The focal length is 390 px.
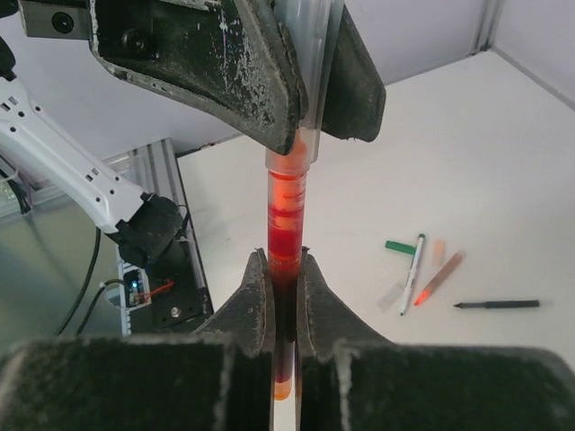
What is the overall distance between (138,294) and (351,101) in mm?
576

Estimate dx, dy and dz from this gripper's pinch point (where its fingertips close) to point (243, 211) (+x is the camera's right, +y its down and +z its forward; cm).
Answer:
(-7.4, -2.4, 51.2)

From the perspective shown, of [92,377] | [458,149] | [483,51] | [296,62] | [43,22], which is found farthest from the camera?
[483,51]

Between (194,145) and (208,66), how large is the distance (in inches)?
30.52

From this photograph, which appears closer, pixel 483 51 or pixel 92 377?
pixel 92 377

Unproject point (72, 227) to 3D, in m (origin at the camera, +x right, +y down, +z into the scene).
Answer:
(-0.387, 0.022, 0.698)

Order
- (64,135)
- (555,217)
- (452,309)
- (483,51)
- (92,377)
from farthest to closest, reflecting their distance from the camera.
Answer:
(483,51), (555,217), (452,309), (64,135), (92,377)

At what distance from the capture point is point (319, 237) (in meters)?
0.607

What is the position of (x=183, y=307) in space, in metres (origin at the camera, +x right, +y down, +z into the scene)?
(-0.149, 0.132, 0.556)

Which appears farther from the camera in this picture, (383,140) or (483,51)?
(483,51)

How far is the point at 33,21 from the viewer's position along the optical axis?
0.377ft

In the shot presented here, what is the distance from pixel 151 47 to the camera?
4.54 inches

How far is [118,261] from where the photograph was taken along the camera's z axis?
0.636m

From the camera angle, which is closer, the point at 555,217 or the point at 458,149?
the point at 555,217

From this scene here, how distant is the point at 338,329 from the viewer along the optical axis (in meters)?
0.078

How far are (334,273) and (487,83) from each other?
524 mm

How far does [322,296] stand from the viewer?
9.8cm

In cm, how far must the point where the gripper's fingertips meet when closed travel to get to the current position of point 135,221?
38.4

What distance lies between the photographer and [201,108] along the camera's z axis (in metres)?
0.104

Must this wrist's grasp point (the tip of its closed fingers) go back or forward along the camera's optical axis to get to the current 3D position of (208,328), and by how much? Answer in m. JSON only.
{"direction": "back", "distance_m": 0.070}

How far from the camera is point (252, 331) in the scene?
3.01 inches

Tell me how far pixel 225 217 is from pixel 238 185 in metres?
0.072

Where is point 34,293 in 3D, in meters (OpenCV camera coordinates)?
(-0.407, 0.125, 0.623)

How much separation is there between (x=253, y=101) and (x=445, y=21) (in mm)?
889

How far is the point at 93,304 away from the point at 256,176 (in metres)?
0.337

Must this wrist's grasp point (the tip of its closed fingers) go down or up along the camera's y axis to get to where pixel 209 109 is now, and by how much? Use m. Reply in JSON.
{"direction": "up", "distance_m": 0.045}

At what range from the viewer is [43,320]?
58.9cm
